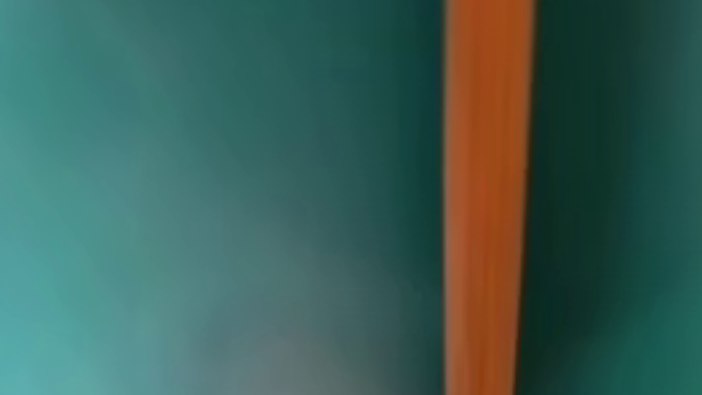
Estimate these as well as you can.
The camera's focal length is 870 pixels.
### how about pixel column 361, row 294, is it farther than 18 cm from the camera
No

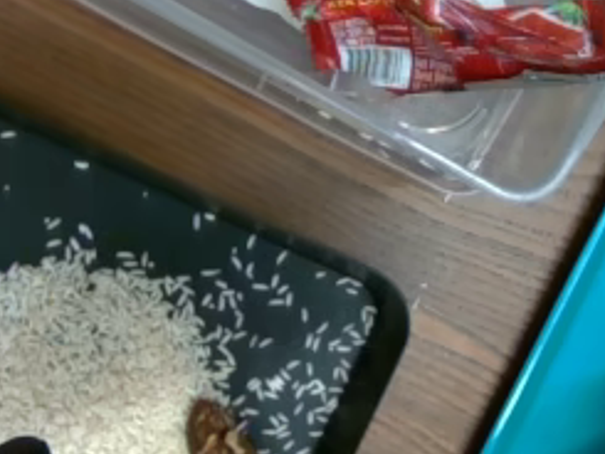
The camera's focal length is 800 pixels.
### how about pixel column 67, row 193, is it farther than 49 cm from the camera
No

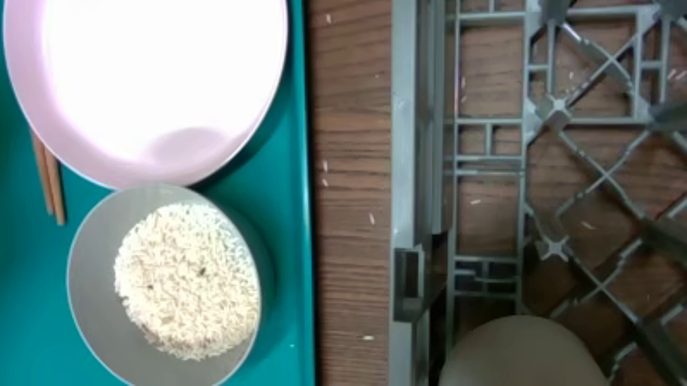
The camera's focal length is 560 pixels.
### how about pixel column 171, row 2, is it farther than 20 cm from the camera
Yes

